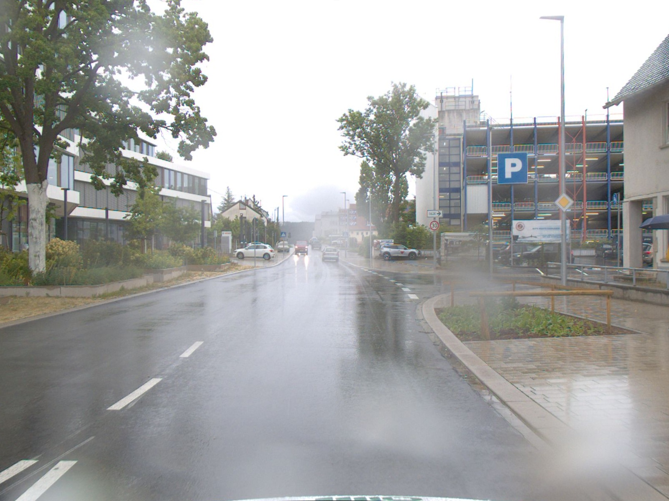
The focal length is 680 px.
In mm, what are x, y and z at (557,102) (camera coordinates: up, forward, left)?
(4139, 19806, -6562)

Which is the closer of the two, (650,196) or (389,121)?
(650,196)

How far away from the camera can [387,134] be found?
71.6 meters

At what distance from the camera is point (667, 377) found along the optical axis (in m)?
7.62

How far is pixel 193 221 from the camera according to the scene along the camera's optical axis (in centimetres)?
7105

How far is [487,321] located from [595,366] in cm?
393

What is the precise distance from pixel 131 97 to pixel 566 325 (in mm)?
20182

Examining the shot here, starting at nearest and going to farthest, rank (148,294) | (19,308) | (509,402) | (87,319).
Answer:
(509,402), (19,308), (87,319), (148,294)

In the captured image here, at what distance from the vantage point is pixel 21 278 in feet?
70.7

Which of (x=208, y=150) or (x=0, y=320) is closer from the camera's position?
(x=0, y=320)

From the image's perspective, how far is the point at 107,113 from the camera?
23707 mm

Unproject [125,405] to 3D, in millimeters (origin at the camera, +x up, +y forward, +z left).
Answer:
(-1417, 6493, 2007)

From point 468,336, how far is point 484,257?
31.8 meters

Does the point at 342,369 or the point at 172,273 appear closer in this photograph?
the point at 342,369

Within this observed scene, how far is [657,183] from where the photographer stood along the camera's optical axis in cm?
2287

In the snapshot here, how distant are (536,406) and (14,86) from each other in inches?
717

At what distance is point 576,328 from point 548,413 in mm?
5864

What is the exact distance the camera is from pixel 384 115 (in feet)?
234

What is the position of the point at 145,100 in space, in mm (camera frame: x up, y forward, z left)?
(4870, 22911, 6414)

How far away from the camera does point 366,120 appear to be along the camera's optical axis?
7364 centimetres

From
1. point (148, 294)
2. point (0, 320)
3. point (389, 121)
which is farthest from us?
point (389, 121)

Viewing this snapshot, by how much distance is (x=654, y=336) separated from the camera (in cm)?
1079

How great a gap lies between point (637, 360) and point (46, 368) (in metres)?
18.9
